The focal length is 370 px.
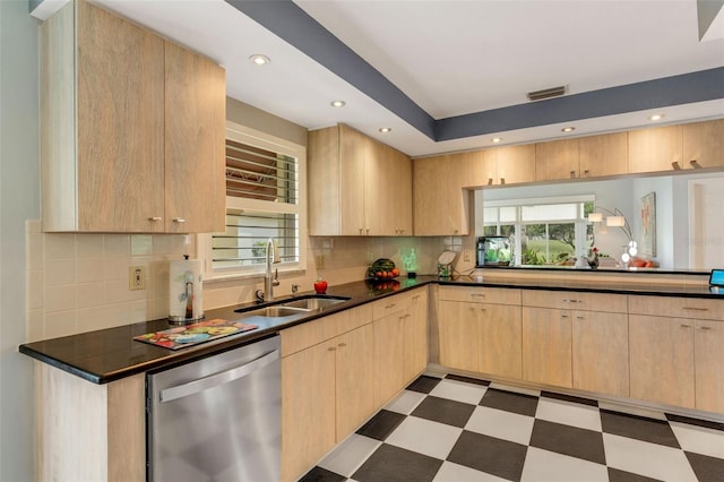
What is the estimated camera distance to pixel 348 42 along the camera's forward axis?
2154 mm

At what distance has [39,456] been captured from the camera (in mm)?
1487

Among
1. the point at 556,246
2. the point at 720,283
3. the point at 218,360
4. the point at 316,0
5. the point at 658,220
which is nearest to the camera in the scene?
the point at 218,360

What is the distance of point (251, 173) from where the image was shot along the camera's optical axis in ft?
8.32

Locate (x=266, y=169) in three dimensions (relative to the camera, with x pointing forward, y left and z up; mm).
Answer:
(2689, 692, 520)

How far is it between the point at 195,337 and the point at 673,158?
11.8 feet

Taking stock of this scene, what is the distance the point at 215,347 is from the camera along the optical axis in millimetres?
1492

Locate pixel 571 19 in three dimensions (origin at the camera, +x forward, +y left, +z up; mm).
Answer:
(1989, -1124, 1184)

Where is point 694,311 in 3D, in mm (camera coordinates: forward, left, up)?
(2650, -2368, -504)

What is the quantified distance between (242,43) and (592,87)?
256cm

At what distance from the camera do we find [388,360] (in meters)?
2.84

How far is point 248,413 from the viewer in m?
1.64

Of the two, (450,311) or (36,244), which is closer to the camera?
(36,244)

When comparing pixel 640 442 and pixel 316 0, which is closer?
pixel 316 0

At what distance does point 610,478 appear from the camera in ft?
6.63

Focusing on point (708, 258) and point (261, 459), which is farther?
point (708, 258)

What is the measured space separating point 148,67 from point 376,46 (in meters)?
1.25

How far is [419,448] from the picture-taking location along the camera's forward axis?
2328 mm

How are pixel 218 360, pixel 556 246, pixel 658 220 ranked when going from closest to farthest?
1. pixel 218 360
2. pixel 658 220
3. pixel 556 246

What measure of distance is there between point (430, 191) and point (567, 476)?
2716mm

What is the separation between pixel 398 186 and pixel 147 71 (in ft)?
8.36

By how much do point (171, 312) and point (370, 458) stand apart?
143cm

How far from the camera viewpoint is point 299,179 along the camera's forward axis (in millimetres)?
2951
